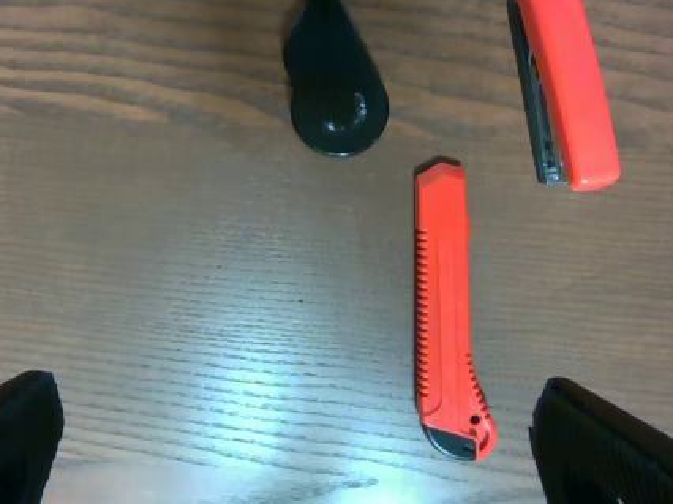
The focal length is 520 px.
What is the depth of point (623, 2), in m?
0.25
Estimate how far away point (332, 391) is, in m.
0.27
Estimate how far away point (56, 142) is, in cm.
26.4
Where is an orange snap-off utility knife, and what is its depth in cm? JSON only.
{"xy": [457, 419], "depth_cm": 25.3}
